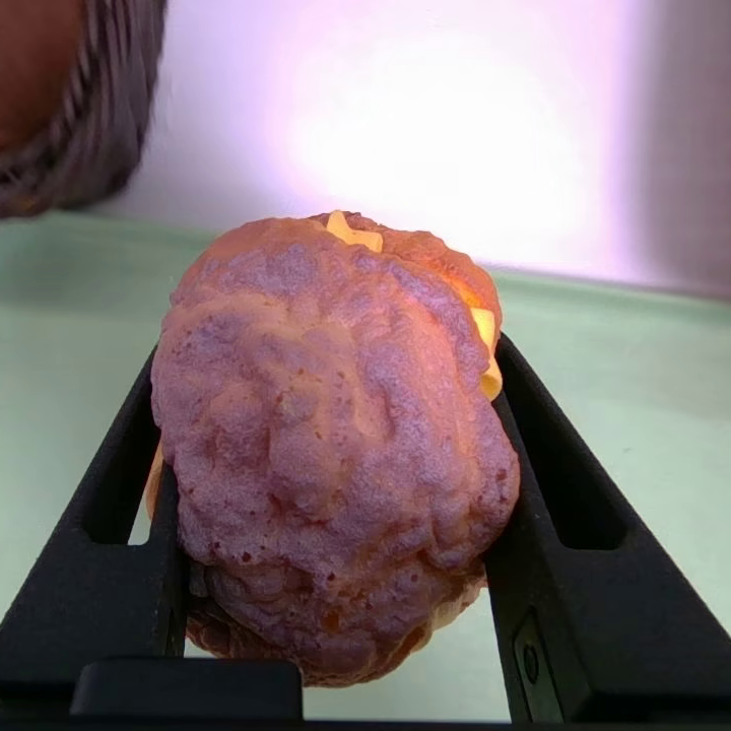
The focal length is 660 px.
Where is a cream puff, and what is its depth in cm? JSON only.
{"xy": [325, 446], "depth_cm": 8.3}
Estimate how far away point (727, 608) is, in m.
0.236
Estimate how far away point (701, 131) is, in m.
0.264
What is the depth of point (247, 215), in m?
0.283
